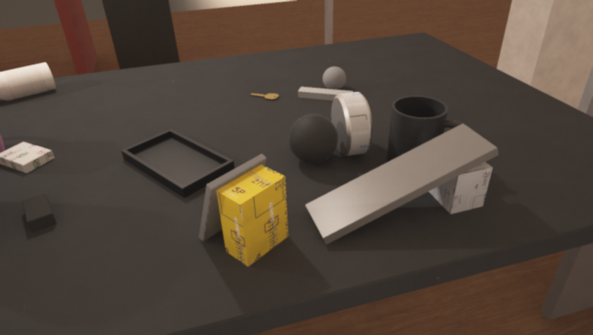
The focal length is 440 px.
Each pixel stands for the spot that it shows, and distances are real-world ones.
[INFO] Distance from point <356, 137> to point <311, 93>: 0.24 meters
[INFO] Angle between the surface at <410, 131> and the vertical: 0°
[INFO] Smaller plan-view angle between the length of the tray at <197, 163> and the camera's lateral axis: 42°
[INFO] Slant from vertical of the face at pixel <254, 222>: 0°
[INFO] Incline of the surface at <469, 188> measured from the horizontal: 90°
